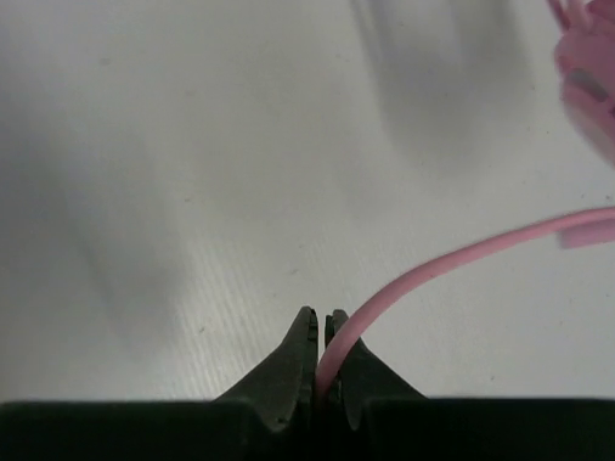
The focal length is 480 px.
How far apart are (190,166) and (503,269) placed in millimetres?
248

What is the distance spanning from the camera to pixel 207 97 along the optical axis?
0.922ft

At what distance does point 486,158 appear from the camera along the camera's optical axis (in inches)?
14.23

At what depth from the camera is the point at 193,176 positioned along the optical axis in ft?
0.91

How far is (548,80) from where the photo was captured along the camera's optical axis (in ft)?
1.27

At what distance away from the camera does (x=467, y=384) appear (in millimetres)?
353

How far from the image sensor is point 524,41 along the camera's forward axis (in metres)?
0.38

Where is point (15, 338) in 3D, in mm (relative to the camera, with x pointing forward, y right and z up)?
(242, -147, -54)

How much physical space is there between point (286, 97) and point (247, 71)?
28mm

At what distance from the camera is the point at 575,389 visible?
0.40 metres

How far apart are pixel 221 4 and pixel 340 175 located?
0.12 m

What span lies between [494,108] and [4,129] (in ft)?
1.05

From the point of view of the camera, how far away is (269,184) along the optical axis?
0.29 m

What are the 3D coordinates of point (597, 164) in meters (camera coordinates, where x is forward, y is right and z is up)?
(0.409, 0.255, 0.058)

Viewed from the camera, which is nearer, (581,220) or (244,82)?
(244,82)

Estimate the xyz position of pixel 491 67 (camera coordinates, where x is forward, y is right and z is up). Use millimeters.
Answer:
(364, 141, 125)

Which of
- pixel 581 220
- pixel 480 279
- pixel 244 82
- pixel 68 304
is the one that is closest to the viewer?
pixel 68 304

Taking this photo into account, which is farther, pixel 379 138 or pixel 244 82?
pixel 379 138

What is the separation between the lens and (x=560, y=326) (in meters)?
0.39

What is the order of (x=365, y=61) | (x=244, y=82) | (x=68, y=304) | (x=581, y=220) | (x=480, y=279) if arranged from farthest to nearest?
(x=581, y=220), (x=480, y=279), (x=365, y=61), (x=244, y=82), (x=68, y=304)

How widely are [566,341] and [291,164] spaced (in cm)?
28.3

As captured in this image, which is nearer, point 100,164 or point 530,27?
point 100,164

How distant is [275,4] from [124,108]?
0.11 m
